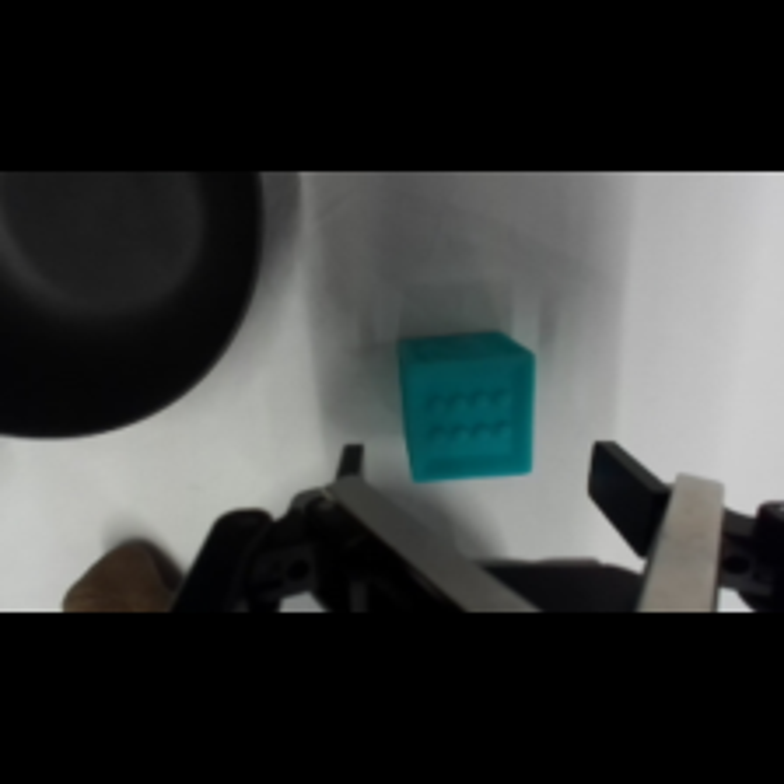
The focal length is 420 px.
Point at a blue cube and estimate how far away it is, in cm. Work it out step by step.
Location: (467, 407)
Opposite edges: (404, 407), (533, 407)
Size in the image = 533 - 404 = 129 px
Physical size ≈ 5.4 cm
Depth = focal length · physical size / size in the image = 420 · 5.4 / 129 = 17.6 cm
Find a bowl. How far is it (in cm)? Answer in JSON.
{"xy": [106, 288], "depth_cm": 20.2}
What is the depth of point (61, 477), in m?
0.23
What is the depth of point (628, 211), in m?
0.20
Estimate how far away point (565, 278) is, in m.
0.21
